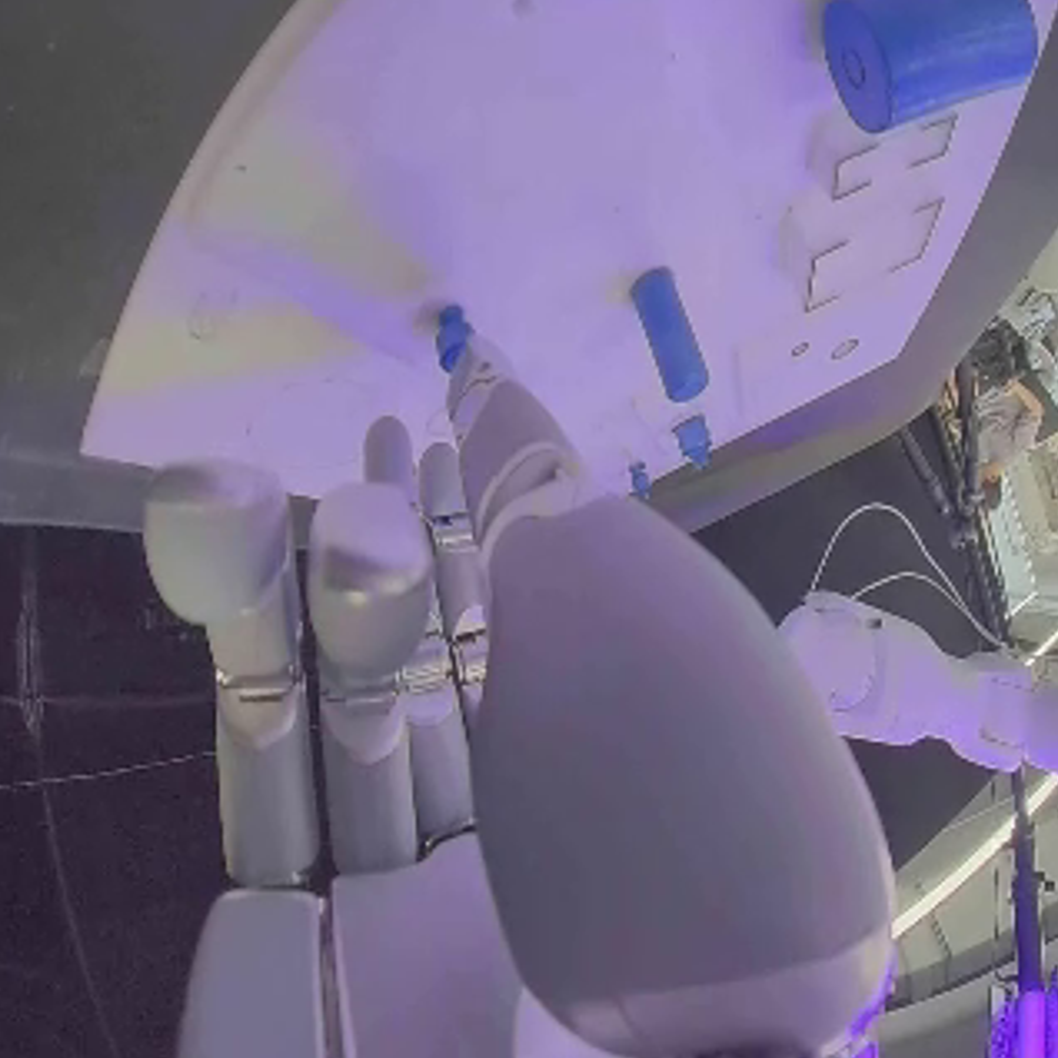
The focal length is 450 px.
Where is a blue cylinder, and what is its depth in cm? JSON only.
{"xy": [660, 304], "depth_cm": 15.0}
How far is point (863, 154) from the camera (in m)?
0.12
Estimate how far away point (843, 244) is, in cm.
14.9
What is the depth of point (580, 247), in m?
0.15
